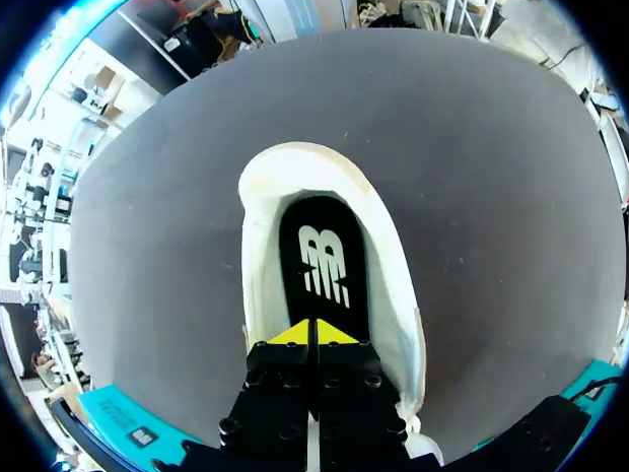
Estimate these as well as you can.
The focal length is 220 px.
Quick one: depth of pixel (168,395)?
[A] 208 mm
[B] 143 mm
[A] 208 mm
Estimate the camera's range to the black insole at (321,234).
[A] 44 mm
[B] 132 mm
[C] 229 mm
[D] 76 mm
[B] 132 mm
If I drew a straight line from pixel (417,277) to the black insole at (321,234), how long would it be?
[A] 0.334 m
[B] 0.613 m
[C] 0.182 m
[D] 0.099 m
[D] 0.099 m
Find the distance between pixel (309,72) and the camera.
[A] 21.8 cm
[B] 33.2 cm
[A] 21.8 cm
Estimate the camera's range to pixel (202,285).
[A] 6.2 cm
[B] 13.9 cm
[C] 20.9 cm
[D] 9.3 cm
[C] 20.9 cm
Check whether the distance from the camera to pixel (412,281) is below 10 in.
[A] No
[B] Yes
[B] Yes
